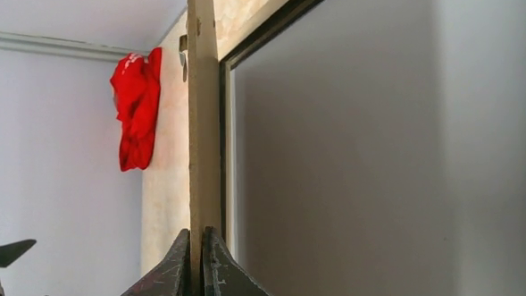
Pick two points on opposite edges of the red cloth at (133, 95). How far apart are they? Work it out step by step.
Actual span ≈ 23.6 cm
Edge pixels: (130, 168), (136, 54)
Apparent span = sqrt((136 - 130)^2 + (168 - 54)^2) = 114 px
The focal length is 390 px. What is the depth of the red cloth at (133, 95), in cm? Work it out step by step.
Depth = focal length * actual span / apparent span = 390 * 23.6 / 114 = 80.7 cm
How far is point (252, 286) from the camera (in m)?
0.090
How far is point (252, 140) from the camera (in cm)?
39.5
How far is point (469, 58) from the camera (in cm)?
18.2
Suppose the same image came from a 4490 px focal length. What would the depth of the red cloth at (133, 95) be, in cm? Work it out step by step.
Depth = focal length * actual span / apparent span = 4490 * 23.6 / 114 = 929.5 cm
